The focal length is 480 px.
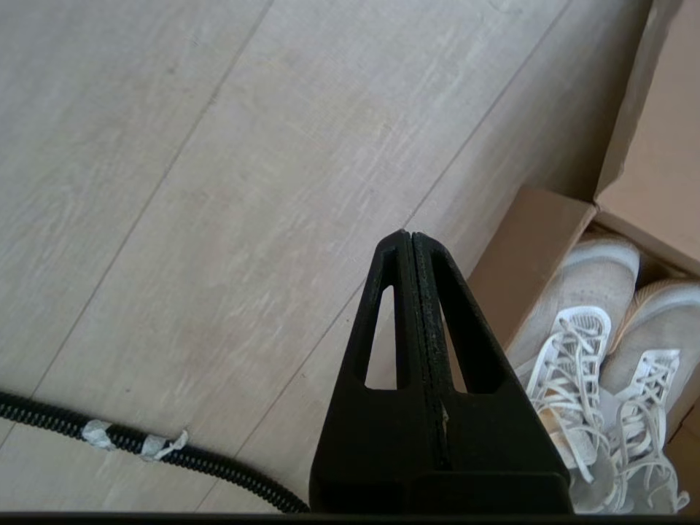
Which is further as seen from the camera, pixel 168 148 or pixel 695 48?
pixel 168 148

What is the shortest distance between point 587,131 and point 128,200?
0.412m

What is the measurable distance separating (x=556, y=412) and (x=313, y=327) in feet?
0.789

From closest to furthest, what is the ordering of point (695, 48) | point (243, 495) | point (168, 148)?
point (695, 48)
point (168, 148)
point (243, 495)

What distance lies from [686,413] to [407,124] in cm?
46.5

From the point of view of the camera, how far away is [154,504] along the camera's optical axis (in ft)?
1.753

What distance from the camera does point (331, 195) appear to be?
42.6cm

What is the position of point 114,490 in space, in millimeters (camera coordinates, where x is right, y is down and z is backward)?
(-262, 254, -529)

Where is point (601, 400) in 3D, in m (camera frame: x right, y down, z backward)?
(0.249, 0.136, -0.451)

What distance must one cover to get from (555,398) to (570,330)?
6.4cm

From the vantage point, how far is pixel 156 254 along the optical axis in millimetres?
440

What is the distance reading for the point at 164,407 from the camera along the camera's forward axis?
1.624 ft

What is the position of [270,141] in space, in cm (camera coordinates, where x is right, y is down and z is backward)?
(-6.7, -10.3, -40.8)

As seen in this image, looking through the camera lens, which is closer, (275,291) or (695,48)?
(695,48)

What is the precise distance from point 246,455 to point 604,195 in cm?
43.7

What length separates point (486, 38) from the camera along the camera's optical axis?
0.387m

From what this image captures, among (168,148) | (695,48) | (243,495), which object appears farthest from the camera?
(243,495)

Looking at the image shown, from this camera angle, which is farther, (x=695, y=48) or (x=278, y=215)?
(x=278, y=215)

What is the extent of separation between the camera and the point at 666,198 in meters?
0.318

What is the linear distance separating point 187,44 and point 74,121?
0.377ft

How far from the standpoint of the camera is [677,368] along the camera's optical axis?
1.492ft

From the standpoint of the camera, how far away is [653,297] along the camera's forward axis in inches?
17.67

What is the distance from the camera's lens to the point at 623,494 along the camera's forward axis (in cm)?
40.4
